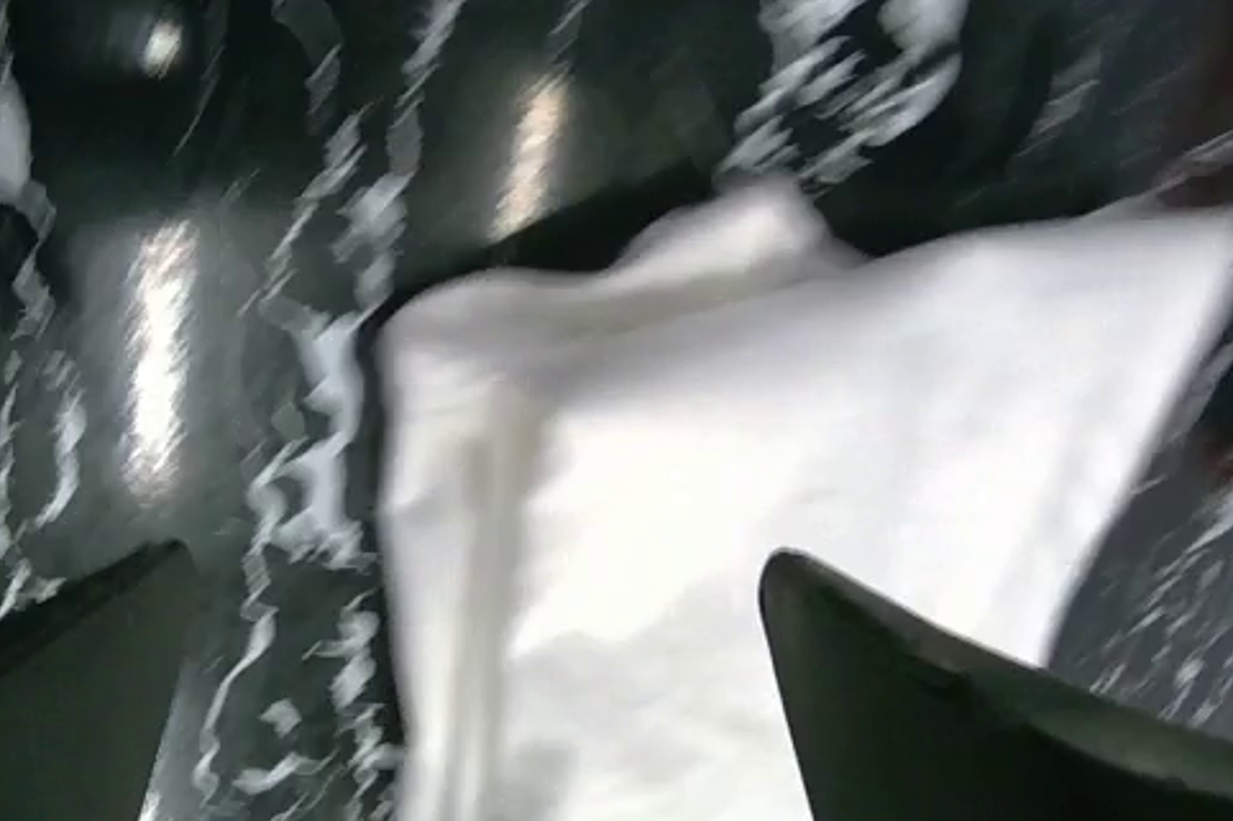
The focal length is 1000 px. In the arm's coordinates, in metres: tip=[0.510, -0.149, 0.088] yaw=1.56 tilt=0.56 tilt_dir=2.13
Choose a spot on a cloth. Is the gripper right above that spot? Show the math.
Cloth: pixel (932, 420)
Where the gripper would land: (319, 356)
Error right in the image ≈ 0.157 m
Error up in the image ≈ -0.044 m
Image right, in the arm's axes = (cos(yaw), sin(yaw)) = (cos(1.56), sin(1.56)) = (0.011, 1.000)
Image up, in the arm's axes = (-sin(yaw), cos(yaw)) = (-1.000, 0.011)
Move = error right · image right + error up · image up = 0.157 · (0.011, 1.000) + (-0.044) · (-1.000, 0.011) = (0.046, 0.157) m
Goal = tip + move = (0.510, -0.149) + (0.046, 0.157) = (0.556, 0.008) m
Distance to move = √(0.046² + 0.157²) = 0.164 m
Lined up (within 0.02 m)? 0.164 ≥ 0.02, so no
